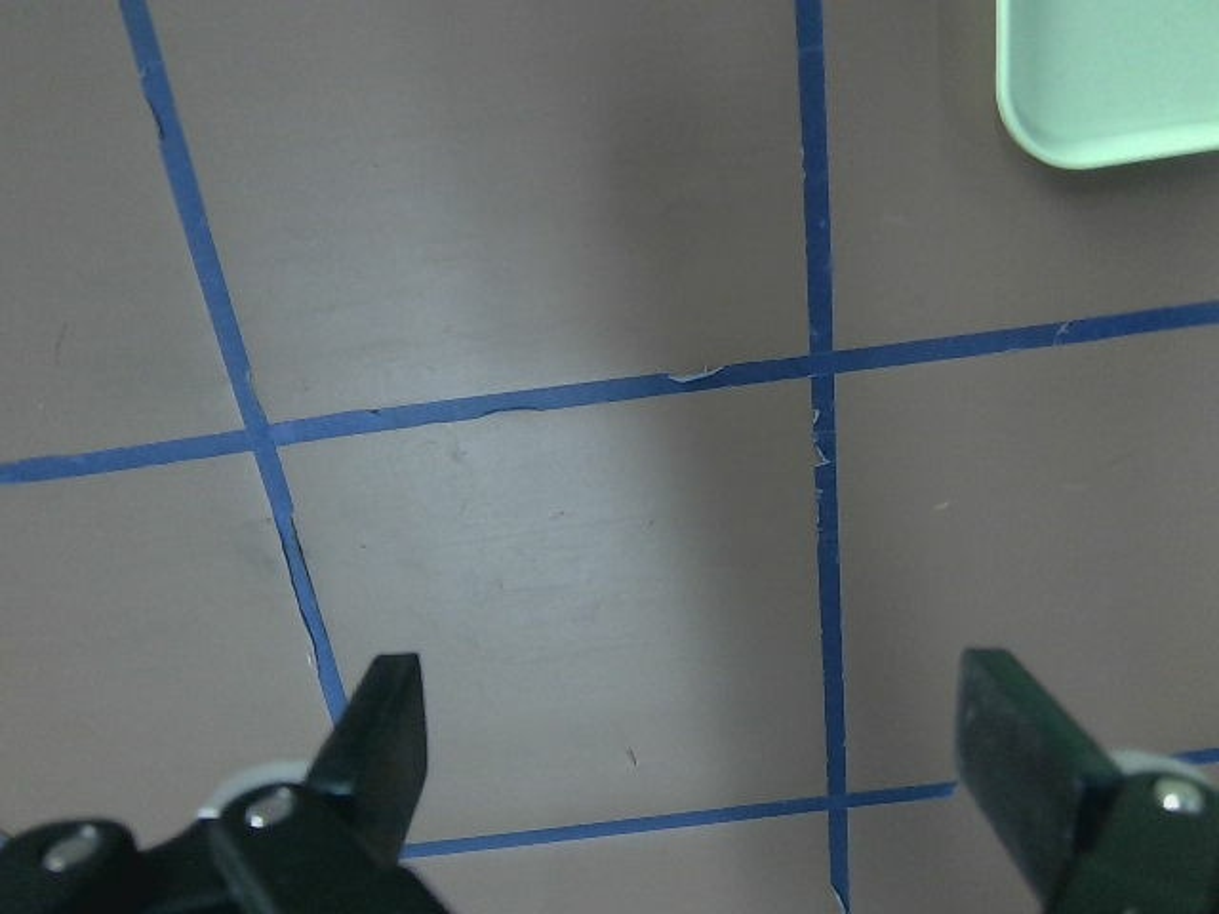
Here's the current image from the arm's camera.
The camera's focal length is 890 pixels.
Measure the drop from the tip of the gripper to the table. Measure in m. 0.225 m
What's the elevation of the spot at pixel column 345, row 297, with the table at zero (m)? 0.000 m
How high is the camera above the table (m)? 0.358 m
